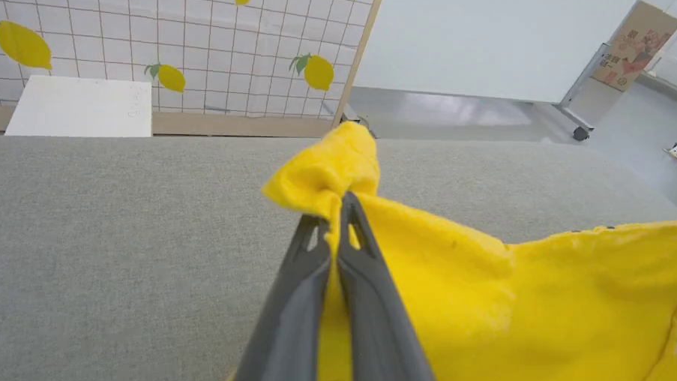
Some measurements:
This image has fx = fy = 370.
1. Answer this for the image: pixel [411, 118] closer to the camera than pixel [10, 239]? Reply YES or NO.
NO
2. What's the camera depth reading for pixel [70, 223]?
It's 240 millimetres away.
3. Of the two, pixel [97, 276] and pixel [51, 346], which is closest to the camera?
Pixel [51, 346], by the look of it.
